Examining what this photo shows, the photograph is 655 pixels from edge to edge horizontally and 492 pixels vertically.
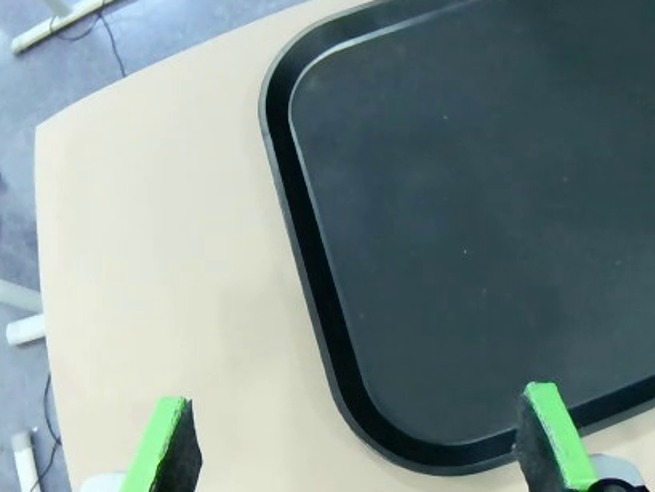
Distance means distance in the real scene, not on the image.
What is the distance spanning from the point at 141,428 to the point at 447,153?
0.23m

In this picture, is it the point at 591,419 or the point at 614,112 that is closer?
the point at 591,419

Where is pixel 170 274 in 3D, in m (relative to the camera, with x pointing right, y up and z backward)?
(-0.090, -0.016, -0.324)

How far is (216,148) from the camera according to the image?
34.1 cm

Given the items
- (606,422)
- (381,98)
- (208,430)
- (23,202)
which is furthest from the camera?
(23,202)

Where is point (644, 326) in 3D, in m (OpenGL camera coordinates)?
(0.155, -0.040, -0.254)

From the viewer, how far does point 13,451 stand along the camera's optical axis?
4.299 ft

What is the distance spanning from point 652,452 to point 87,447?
306 mm

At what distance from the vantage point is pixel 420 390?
27.2 cm

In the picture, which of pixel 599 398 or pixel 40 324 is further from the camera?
pixel 40 324

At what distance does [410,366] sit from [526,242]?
0.277ft

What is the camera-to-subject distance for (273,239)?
31.5 centimetres

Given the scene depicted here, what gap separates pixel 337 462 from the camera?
27.3 cm

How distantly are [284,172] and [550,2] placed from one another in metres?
0.19

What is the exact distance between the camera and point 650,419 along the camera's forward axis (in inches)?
9.55

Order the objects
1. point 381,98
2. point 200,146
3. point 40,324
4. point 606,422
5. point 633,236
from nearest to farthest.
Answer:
point 606,422 < point 633,236 < point 381,98 < point 200,146 < point 40,324

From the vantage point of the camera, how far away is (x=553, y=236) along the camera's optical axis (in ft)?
0.91

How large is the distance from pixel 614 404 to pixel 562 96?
16.7 cm

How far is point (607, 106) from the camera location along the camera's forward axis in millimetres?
289

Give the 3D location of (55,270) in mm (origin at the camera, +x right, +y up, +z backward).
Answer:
(-176, -16, -346)

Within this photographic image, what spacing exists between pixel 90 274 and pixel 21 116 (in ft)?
5.21

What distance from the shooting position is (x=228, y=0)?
152.8cm
